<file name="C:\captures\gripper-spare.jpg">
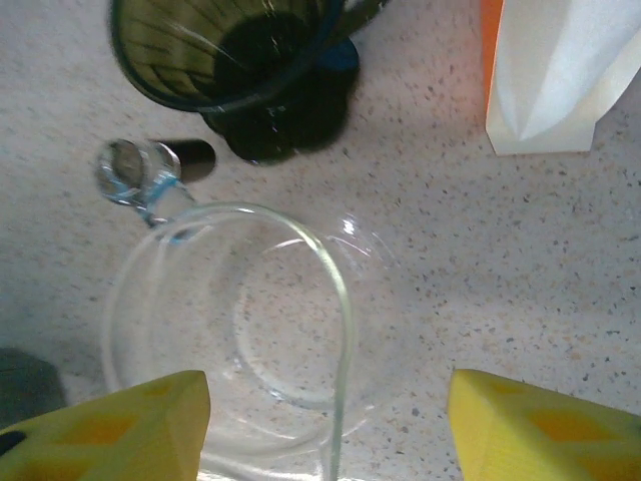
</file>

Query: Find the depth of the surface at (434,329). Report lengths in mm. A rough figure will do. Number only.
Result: 201
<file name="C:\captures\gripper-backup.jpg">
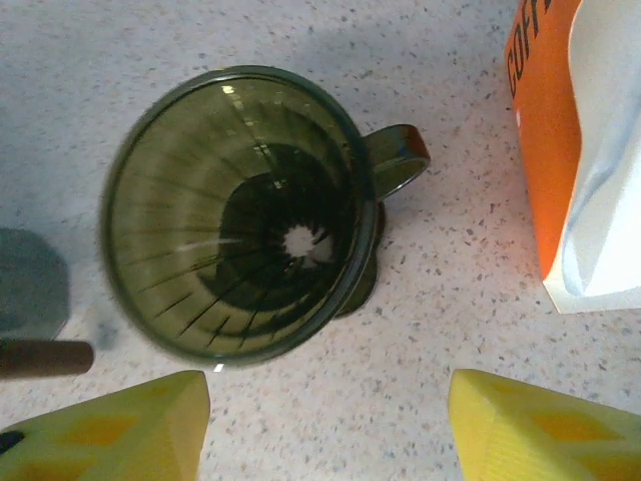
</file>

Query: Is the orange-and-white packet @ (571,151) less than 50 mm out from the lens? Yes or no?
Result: no
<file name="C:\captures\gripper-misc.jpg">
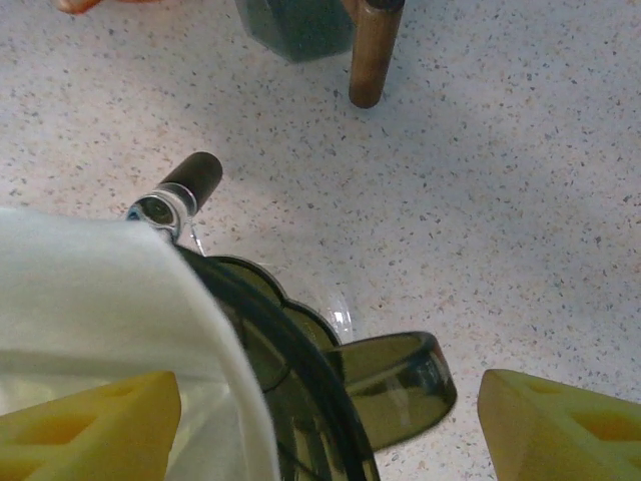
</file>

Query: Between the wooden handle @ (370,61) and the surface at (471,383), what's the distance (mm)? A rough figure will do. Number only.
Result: 196
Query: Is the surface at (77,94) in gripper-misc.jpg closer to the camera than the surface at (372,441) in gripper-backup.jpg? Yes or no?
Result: no
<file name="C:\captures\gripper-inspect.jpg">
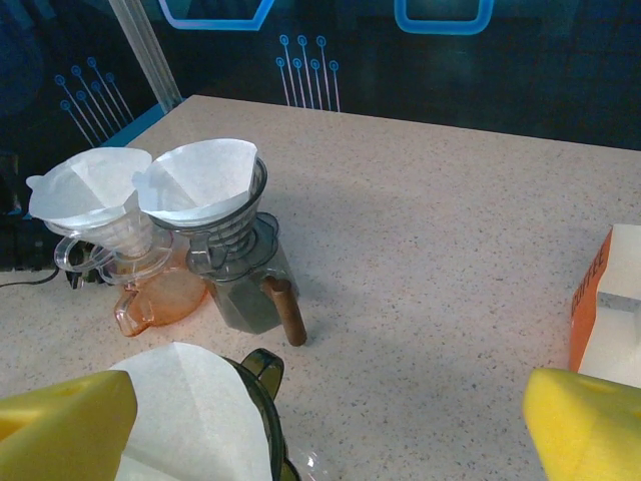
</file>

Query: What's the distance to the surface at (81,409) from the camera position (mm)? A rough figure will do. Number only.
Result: 75
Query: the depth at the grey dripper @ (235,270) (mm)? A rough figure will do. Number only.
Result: 348
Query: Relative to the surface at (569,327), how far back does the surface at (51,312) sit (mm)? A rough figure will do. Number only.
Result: 120
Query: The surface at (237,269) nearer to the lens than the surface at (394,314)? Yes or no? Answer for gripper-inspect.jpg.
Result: yes
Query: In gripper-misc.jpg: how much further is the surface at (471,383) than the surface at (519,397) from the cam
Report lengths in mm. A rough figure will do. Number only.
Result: 169
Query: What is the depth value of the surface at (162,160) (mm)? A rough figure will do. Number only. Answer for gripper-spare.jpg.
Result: 132
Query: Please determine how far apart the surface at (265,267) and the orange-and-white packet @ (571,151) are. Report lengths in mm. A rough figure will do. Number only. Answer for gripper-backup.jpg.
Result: 133
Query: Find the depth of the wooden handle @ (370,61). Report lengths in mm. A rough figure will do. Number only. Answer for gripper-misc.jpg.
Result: 190
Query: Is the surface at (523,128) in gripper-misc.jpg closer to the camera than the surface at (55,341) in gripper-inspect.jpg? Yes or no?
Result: yes
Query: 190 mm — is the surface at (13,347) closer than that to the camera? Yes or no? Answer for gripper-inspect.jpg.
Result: no
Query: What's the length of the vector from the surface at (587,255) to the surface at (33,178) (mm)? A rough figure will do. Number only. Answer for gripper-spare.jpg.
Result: 344
